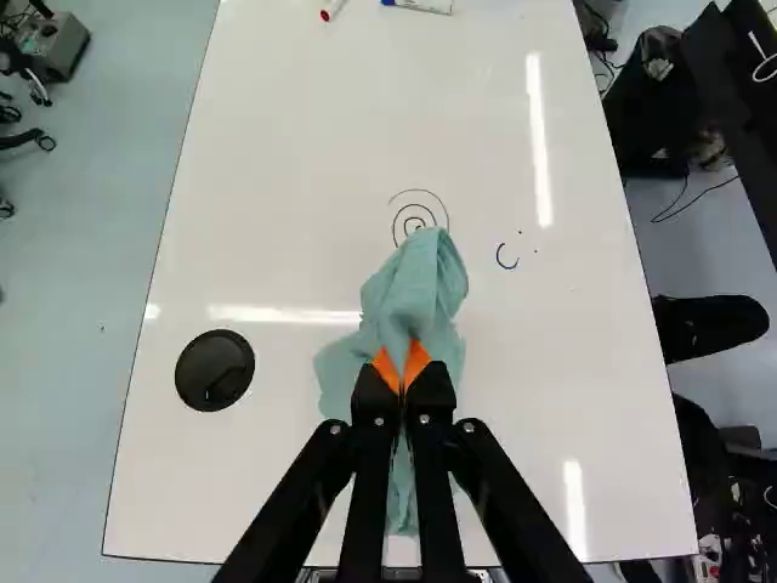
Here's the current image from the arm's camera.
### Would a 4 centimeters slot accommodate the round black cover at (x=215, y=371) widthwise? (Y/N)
N

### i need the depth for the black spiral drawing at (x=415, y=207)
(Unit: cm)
37.2

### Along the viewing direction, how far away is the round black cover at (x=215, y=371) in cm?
31.2

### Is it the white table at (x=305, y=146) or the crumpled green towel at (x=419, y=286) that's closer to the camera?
crumpled green towel

